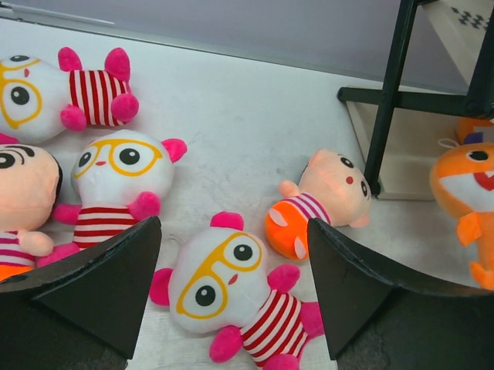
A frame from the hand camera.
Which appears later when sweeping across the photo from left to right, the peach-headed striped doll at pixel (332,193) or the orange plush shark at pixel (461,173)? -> The orange plush shark.
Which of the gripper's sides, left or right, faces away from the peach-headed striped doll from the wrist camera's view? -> Left.
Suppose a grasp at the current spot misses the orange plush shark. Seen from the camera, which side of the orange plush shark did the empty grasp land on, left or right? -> Left.
